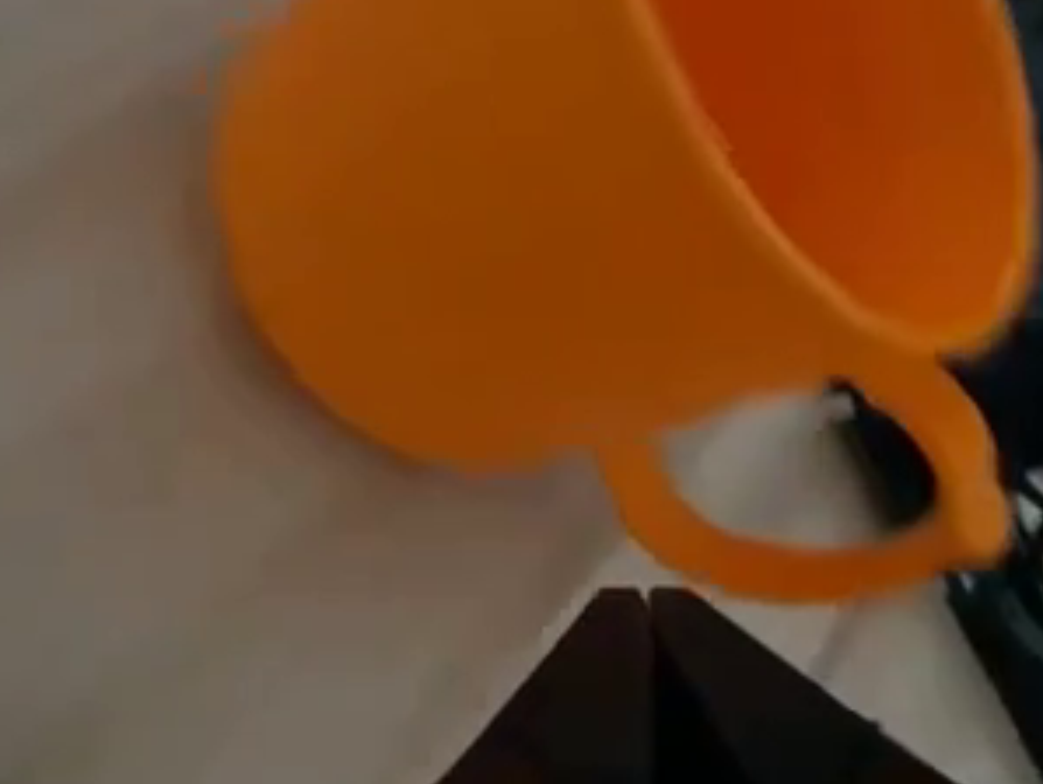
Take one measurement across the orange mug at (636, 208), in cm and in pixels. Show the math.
Actual size ~ 11.4 cm
Edges: (222, 208), (1034, 208)
Size in pixels = 1034 - 222 = 812 px
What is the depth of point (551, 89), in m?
0.113
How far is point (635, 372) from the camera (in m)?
0.139
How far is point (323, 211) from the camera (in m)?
0.147
